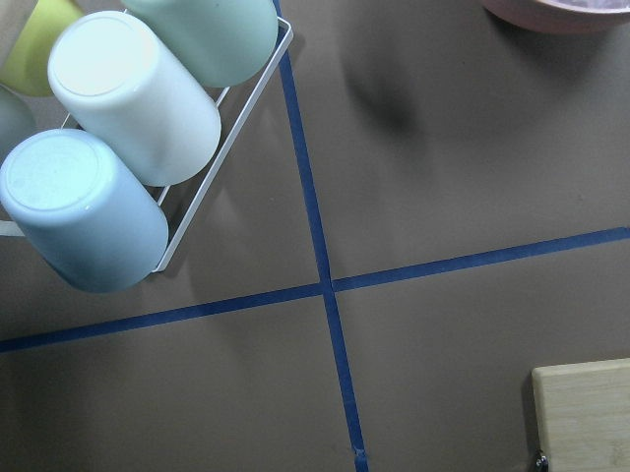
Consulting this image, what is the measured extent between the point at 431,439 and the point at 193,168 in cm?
26.6

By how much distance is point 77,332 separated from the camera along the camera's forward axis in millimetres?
379

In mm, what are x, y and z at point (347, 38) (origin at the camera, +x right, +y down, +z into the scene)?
(26, -160, 367)

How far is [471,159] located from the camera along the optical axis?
0.36 m

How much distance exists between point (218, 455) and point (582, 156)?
1.207ft

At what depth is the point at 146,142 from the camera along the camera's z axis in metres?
0.25

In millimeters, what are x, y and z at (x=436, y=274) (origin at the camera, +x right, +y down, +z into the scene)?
(94, 28, 355)

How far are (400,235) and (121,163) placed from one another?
0.683ft

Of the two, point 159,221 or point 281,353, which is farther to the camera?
point 281,353

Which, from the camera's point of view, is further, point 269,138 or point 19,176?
point 269,138

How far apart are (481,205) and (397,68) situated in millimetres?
127

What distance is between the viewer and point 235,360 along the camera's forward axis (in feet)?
1.20

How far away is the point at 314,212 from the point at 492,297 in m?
0.15

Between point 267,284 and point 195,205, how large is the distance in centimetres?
8.6

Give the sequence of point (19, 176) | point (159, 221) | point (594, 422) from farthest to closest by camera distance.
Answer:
point (594, 422)
point (159, 221)
point (19, 176)

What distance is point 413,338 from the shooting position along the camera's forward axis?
1.166 ft

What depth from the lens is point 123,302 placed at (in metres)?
0.38

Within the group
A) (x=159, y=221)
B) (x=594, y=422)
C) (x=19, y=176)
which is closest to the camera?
(x=19, y=176)

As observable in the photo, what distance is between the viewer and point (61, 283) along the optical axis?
1.251 ft

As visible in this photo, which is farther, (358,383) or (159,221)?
(358,383)

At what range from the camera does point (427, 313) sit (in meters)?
0.35

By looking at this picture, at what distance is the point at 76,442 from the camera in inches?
14.80

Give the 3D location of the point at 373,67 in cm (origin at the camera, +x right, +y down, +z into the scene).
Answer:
(4.6, -13.7, 36.5)
